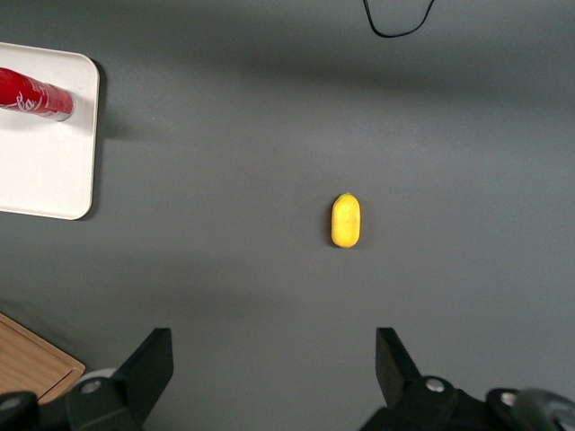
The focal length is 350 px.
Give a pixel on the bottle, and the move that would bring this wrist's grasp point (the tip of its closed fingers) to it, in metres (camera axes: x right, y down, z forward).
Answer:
[36,94], offset (-0.346, -0.222, 0.322)

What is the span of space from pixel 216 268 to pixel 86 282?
22.6cm

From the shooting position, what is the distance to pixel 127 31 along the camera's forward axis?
54.3 cm

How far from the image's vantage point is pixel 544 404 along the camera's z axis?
0.092 meters

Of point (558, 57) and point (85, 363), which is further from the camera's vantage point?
point (85, 363)

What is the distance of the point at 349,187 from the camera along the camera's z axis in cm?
57.6

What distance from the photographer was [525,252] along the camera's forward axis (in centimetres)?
59.5

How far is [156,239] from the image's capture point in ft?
1.911

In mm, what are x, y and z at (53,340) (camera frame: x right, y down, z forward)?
(-418, 219, 602)

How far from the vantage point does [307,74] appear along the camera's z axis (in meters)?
0.555

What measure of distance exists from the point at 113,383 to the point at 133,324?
21.97 inches

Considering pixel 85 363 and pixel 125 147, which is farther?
pixel 85 363

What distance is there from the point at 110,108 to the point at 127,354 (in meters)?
0.422

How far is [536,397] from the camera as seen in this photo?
0.098m

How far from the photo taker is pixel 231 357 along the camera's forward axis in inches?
23.98

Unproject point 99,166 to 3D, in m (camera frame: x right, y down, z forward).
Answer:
(-0.317, -0.082, 0.567)

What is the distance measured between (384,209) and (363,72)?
227 mm

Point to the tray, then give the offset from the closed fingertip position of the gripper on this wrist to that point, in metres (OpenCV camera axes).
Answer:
(45, 171), offset (-0.397, -0.128, 0.411)
